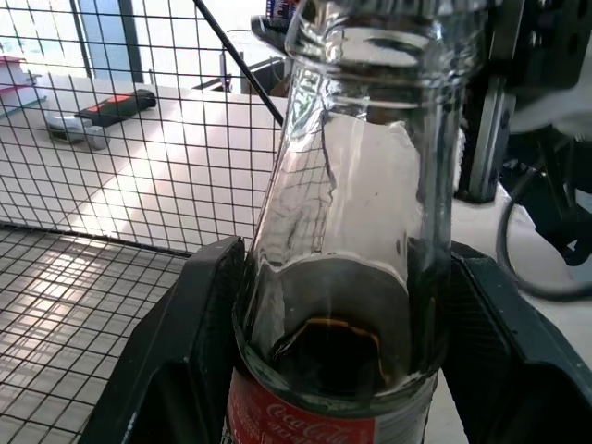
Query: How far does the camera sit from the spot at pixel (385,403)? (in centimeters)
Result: 6.7
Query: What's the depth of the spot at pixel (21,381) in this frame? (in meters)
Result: 0.179
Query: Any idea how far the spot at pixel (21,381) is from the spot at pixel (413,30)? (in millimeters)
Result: 225
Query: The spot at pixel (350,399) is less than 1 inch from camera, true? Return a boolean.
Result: False
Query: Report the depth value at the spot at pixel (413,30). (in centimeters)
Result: 6.3
